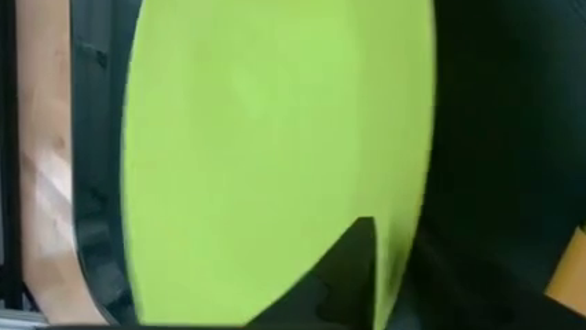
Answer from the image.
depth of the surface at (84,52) 30.0 centimetres.
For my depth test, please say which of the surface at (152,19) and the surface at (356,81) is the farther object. The surface at (152,19).
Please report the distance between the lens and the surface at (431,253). 8.1 centimetres.
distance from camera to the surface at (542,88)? 11.7 centimetres.
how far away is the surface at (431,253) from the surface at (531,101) 6.7 centimetres.
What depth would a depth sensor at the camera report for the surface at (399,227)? 10.5 centimetres.
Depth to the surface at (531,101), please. 11.9 centimetres.
